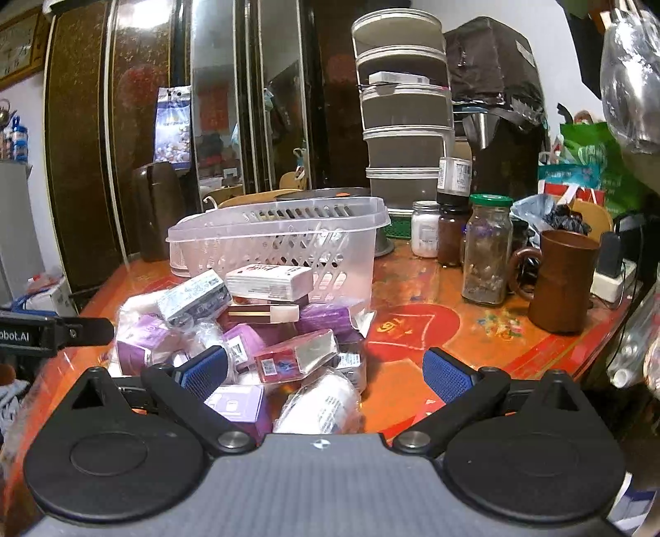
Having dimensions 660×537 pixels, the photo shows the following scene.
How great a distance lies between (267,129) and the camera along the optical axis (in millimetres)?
1250

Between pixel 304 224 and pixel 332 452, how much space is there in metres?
0.285

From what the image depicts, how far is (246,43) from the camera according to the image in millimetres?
1057

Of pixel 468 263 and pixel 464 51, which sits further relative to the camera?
pixel 464 51

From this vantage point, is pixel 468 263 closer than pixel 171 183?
Yes

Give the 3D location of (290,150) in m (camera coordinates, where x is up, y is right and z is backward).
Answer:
(0.590, -0.179, -1.348)

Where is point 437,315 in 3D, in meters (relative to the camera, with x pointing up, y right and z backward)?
(-0.050, 0.139, -0.373)

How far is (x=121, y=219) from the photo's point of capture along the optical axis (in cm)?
106.8

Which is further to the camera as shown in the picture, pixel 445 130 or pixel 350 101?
pixel 350 101

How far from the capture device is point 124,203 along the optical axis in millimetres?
1057

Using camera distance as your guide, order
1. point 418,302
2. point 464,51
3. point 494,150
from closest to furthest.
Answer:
point 418,302
point 494,150
point 464,51

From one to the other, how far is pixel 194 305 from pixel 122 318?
105 millimetres

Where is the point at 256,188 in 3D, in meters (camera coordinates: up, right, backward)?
(0.403, -0.326, -1.330)

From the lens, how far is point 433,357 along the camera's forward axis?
4.49 inches

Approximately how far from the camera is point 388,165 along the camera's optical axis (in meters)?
0.698

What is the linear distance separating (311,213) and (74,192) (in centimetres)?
115.1

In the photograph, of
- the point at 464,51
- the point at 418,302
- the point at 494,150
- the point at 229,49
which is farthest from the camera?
the point at 229,49

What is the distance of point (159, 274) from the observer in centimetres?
62.2

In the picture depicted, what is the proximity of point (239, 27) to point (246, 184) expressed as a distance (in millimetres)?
777

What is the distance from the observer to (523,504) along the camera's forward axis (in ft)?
0.105

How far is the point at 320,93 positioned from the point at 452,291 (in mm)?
1256

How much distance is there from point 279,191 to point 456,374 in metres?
1.100

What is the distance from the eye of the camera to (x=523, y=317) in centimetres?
34.0
